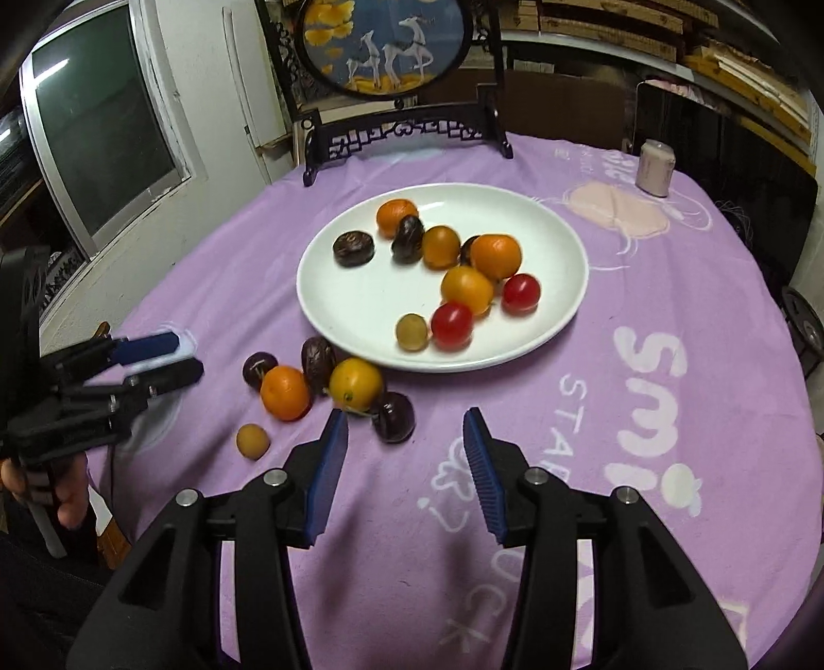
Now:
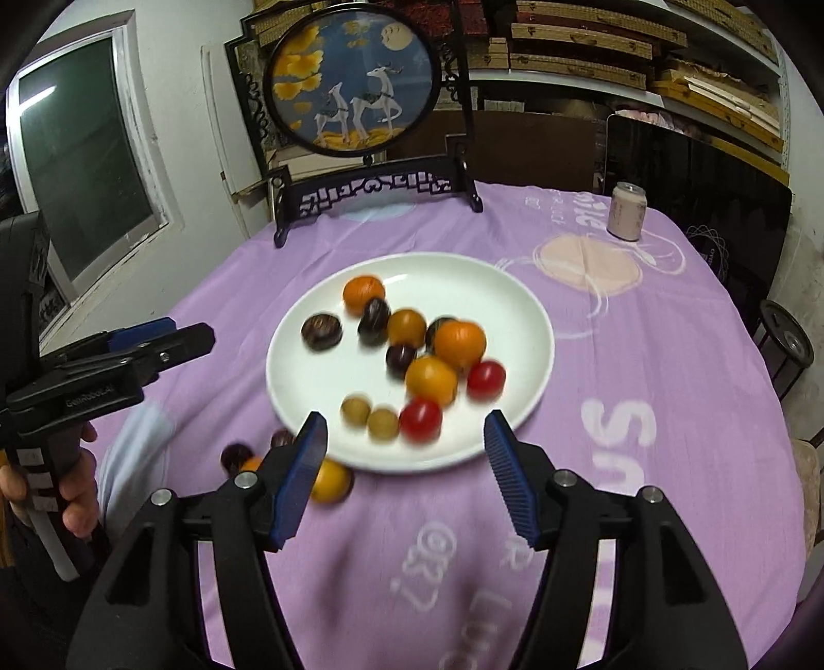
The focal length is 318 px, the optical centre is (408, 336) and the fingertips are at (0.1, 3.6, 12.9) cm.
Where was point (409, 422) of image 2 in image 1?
[441, 326]
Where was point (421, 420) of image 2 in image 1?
[453, 323]
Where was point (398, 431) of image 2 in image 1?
[430, 335]
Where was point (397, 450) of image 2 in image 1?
[429, 355]
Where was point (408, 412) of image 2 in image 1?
[443, 314]
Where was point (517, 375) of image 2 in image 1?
[552, 292]
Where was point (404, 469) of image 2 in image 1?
[437, 369]
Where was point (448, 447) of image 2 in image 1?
[482, 352]
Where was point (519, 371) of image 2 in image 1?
[554, 289]
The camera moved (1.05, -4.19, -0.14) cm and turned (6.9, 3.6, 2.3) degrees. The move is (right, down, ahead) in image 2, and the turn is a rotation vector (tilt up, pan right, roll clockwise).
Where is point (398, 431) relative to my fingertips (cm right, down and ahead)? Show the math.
Match in image 1: (430, 335)
Lens distortion: small
With the camera's turn undone = (430, 335) rotated by (-6.9, -3.6, -2.3) degrees = (411, 373)
Disparity in y = 373 - 431 = -58 px
Pixels from centre = 373 - 336 = 37 px
Depth = (focal length * move down - pixels from centre * move ahead) / disparity = (318 * (-4.19) - 37 * (-0.14)) / (-58) = (-1332.42 - (-5.18)) / (-58) = -1327.24 / (-58) = 22.9 cm
Right of the camera ≈ -0.7 cm
Down from the camera ≈ 7.1 cm
From the fingertips = (right, down, depth) - fingertips = (-0.7, 7.1, 22.9) - (0.1, 3.6, 12.9) = (-0.8, 3.5, 10.0) cm
Between the fingers? no
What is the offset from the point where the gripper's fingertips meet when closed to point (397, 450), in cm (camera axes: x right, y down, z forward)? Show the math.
Match in image 1: (429, 355)
Lens distortion: too large to triangulate
Depth ≈ 22.1 cm
Right of the camera ≈ -0.8 cm
Down from the camera ≈ 8.3 cm
From the fingertips = (right, down, depth) - fingertips = (-0.8, 8.3, 22.1) - (0.1, 3.6, 12.9) = (-0.9, 4.7, 9.2) cm
Between the fingers? no
